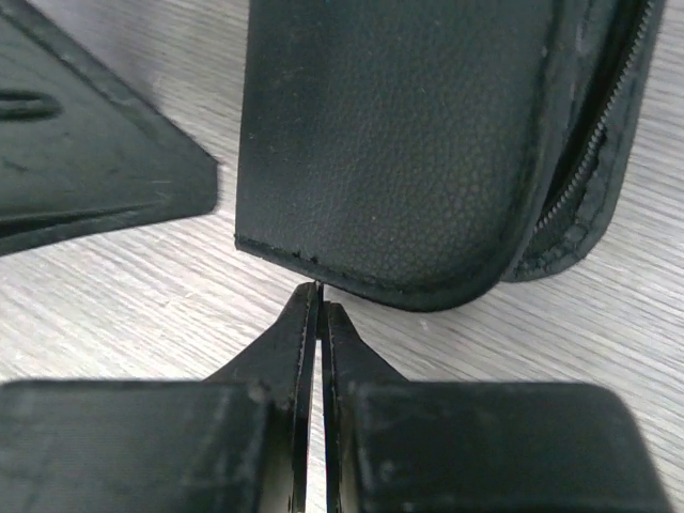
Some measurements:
<question>What's the distance to the spot at pixel [651, 204] from the camera position (metres)?</question>
<answer>Somewhere near 0.124 metres.</answer>
<question>Could you estimate how far the spot at pixel [413, 360] is from the camera (metres)?</question>
<answer>0.154 metres from the camera.</answer>
<question>From the camera, how far is the spot at pixel [141, 120] (metres)?</question>
<answer>Somewhere near 0.087 metres.</answer>
<question>Report the depth value at the spot at pixel [298, 361]. Answer in metres.</question>
<answer>About 0.092 metres from the camera.</answer>
<question>Checking: how far is the spot at pixel [289, 231] from my camera right now (metres)?</question>
<answer>The depth is 0.133 metres.</answer>
<question>How far does the camera sit from the spot at pixel [324, 308] (metres)?</question>
<answer>0.135 metres.</answer>
